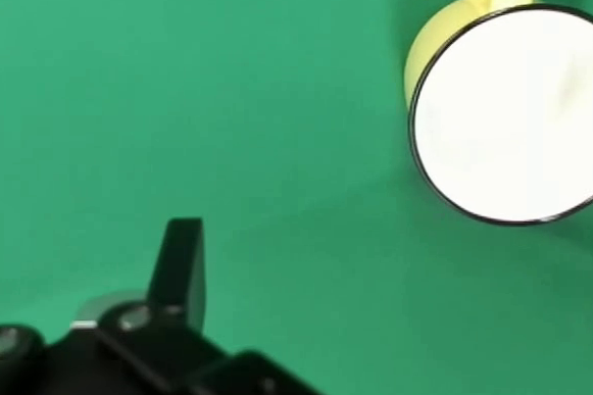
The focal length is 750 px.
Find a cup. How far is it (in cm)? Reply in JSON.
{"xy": [548, 149], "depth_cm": 33.6}
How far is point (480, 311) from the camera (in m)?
0.44
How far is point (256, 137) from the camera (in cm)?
41.3
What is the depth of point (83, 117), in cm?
41.6
